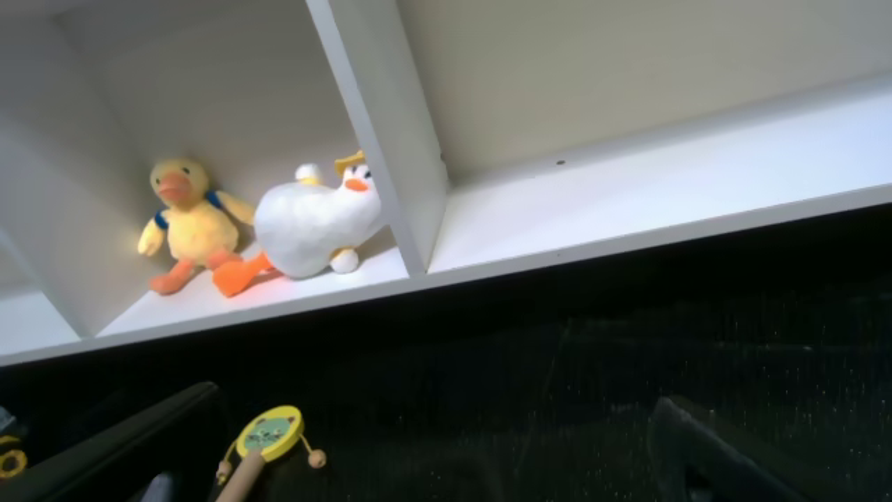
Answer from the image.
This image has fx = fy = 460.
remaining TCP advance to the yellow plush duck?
0.330 m

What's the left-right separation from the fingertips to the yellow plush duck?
0.252 m left

